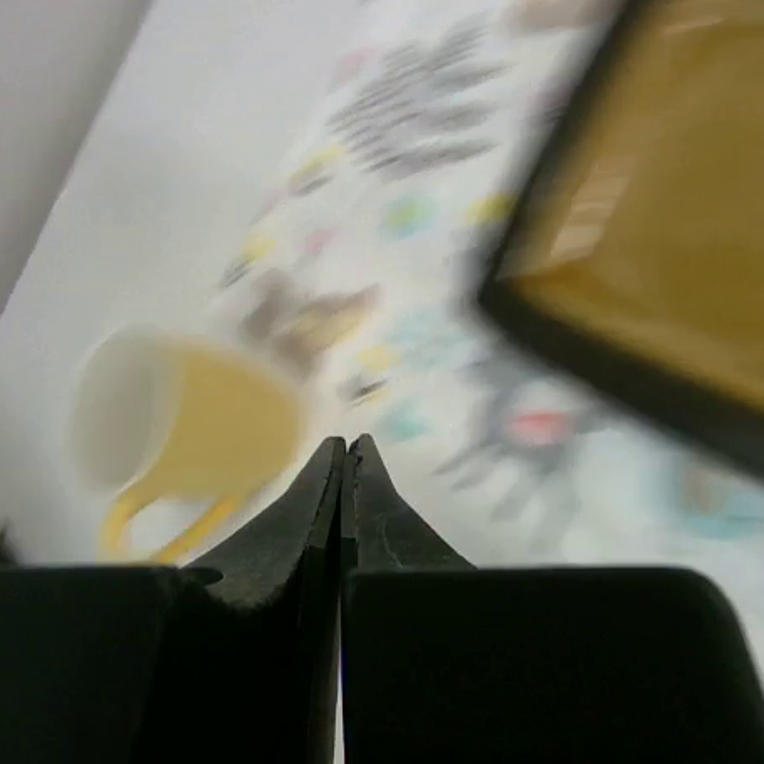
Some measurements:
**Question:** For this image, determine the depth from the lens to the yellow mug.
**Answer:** 28.6cm.

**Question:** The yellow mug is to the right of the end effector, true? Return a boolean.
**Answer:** False

